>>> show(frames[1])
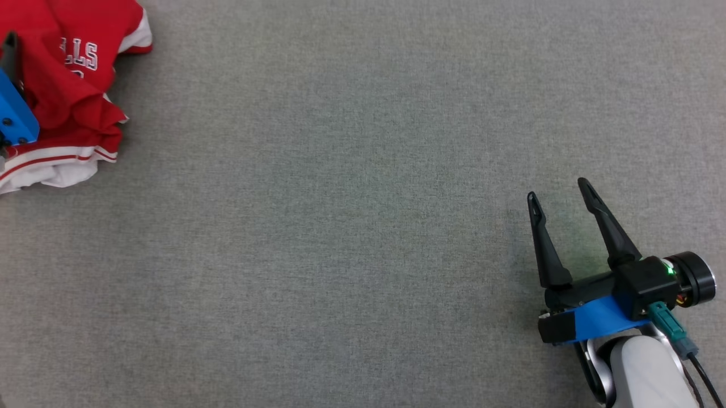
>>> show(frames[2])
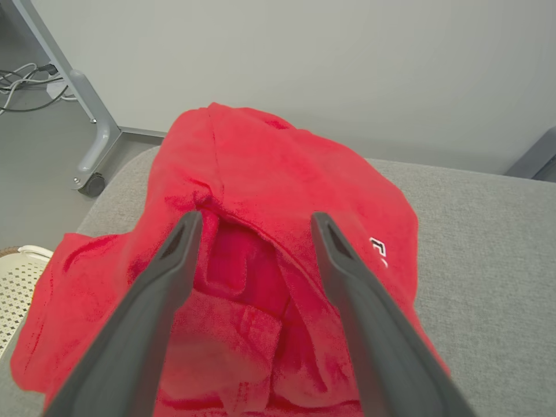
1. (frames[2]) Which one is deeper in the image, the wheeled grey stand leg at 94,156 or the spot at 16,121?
The spot at 16,121
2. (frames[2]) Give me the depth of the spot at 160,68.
Around 21.5 in
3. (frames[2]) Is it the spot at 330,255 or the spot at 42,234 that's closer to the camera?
The spot at 330,255
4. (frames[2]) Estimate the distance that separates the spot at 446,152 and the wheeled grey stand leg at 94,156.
Around 32.3 in
